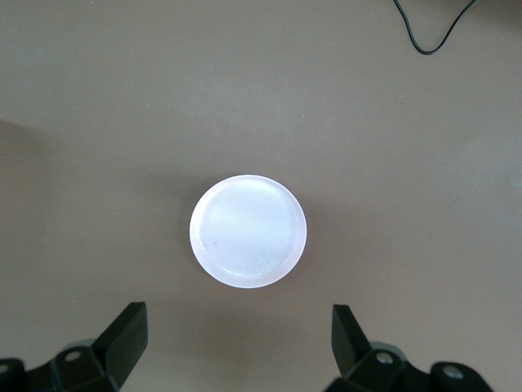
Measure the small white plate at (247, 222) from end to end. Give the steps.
Real size ~ 18.5 cm
Endpoints: (190, 231), (306, 231)
Apparent size = 306 - 190 = 116 px
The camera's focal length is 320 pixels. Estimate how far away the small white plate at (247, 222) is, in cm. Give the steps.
Depth = focal length * real size / apparent size = 320 * 18.5 / 116 = 51.0 cm
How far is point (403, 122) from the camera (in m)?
0.50
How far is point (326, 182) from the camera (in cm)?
50.8
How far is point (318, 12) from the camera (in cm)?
46.8
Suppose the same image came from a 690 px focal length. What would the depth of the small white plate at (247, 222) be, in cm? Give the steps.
Depth = focal length * real size / apparent size = 690 * 18.5 / 116 = 110.0 cm
